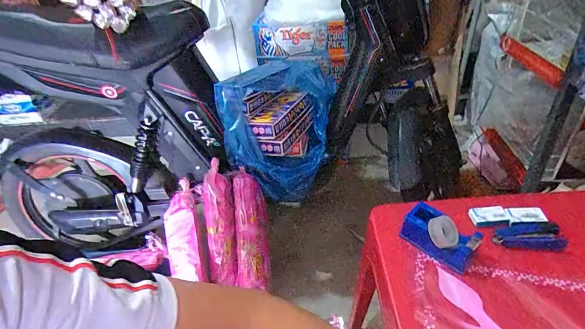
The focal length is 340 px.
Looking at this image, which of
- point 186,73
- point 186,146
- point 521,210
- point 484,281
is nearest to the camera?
point 484,281

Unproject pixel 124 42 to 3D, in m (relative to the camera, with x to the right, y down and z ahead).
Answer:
(-0.365, -0.264, 0.740)

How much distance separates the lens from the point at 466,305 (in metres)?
0.450

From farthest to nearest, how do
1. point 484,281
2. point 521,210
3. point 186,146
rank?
1. point 186,146
2. point 521,210
3. point 484,281

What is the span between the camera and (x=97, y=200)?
3.441ft

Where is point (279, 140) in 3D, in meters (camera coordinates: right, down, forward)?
(-0.032, -0.060, 0.842)

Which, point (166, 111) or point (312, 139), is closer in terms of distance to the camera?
point (166, 111)

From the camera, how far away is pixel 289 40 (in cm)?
130.5

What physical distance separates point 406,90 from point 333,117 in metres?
0.221

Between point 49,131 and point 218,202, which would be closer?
point 218,202

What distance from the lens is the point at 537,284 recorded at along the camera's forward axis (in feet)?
1.514

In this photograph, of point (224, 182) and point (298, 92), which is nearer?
point (224, 182)

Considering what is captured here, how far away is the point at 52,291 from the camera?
8.70 inches

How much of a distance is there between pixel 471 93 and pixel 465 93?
0.027 m

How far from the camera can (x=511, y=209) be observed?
553 millimetres

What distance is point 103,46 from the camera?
2.472 feet

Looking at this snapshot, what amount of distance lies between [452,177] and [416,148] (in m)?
0.166

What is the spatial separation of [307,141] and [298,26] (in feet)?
1.690

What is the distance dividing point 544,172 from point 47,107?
2.204 m

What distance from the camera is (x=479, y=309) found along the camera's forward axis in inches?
17.42

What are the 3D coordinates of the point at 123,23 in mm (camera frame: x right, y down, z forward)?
(-348, -290, 702)

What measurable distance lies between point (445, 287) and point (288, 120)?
1.830 ft

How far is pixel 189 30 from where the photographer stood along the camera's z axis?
0.870 meters
